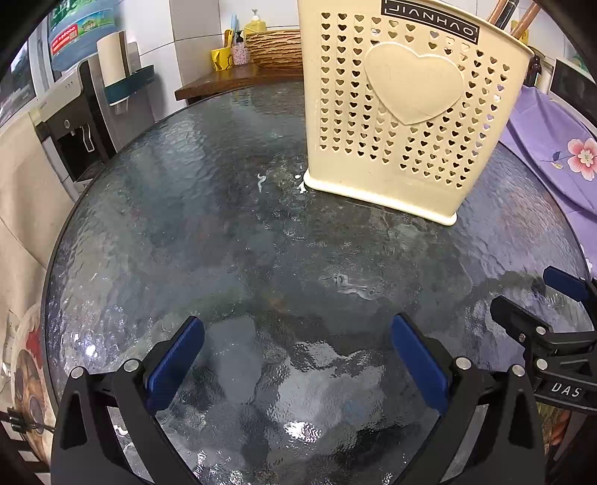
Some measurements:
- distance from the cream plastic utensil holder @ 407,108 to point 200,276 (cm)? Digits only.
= 16.3
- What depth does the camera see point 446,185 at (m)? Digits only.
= 0.133
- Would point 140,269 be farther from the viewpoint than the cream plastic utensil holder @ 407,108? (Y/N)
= Y
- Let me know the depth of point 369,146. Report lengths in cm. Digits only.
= 13.4
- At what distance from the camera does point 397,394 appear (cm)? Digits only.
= 9.2
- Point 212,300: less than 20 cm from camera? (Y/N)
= Y
